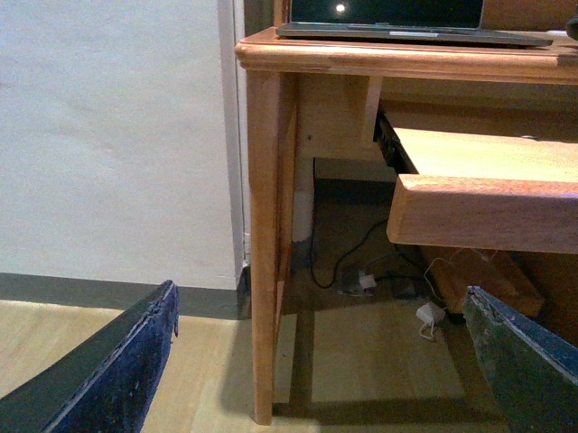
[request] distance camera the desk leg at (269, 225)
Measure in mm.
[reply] 502
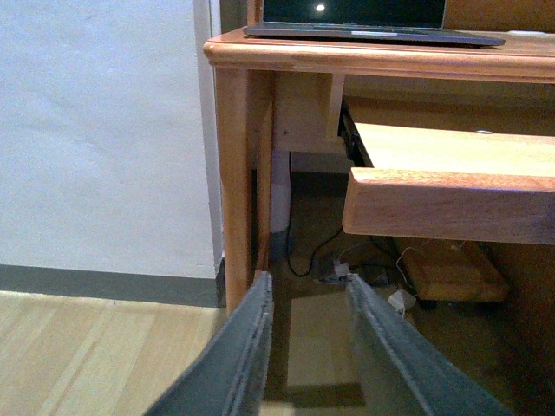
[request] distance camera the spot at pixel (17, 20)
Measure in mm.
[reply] 655
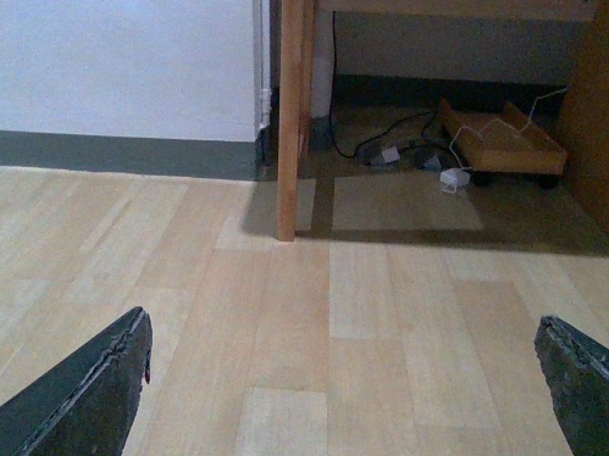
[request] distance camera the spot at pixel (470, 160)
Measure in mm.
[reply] 1348
